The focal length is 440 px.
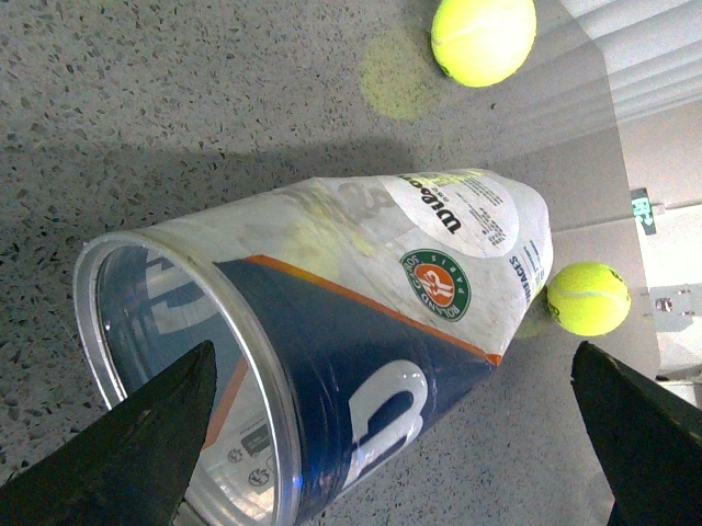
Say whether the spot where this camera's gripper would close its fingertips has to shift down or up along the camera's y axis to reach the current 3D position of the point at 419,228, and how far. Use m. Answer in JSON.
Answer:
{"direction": "up", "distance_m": 0.037}

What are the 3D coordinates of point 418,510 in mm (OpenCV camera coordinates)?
(35, 122, 221)

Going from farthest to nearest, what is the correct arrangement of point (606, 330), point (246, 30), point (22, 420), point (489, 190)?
point (606, 330), point (489, 190), point (246, 30), point (22, 420)

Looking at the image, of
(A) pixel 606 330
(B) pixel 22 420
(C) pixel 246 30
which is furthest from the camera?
(A) pixel 606 330

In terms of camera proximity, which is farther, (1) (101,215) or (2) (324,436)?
(1) (101,215)

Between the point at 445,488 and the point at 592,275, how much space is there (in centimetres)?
23.7

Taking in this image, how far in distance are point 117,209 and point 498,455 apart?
0.923 feet

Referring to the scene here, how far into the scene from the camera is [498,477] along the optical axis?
29.4 centimetres

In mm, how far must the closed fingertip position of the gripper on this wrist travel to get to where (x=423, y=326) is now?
32

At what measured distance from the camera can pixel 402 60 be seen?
0.27 metres

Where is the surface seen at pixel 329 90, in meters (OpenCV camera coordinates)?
(-0.010, -0.087, 0.213)

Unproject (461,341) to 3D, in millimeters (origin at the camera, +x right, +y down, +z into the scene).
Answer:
(36, 24, 144)

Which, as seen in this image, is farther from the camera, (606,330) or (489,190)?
(606,330)

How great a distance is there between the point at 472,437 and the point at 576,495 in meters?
0.22

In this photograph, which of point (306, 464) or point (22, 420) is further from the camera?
point (22, 420)

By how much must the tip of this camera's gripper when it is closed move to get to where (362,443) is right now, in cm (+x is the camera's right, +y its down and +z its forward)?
(-0.6, 1.7, -0.7)

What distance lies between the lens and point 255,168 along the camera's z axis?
0.558 ft

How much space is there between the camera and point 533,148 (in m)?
0.46

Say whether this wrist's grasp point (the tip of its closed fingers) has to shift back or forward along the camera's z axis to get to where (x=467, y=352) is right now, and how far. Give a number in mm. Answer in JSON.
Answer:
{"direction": "forward", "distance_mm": 43}

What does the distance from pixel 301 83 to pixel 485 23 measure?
0.14 m

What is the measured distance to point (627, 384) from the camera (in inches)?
3.25

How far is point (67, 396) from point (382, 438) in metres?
0.08

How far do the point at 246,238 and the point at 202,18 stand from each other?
0.356 ft

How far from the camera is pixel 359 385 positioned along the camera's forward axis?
0.10 metres

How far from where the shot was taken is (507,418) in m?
0.32

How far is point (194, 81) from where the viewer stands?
15.5cm

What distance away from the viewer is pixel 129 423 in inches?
2.84
